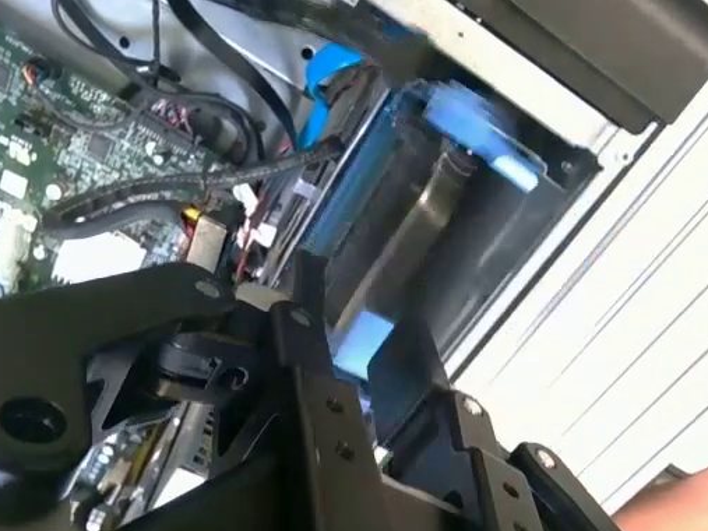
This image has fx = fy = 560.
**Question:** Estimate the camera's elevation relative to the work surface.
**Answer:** It's 330 millimetres up.

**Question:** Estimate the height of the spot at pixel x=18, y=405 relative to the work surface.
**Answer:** It's 275 millimetres up.

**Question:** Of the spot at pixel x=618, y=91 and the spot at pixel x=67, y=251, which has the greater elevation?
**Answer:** It's the spot at pixel x=618, y=91.

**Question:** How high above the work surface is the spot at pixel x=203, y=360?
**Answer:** It's 240 millimetres up.

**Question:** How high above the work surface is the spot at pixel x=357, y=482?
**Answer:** Its height is 272 millimetres.

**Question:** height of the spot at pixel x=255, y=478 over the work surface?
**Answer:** It's 270 millimetres up.

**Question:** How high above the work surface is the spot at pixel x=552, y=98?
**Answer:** Its height is 160 millimetres.

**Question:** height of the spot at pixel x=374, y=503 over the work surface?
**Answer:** Its height is 275 millimetres.

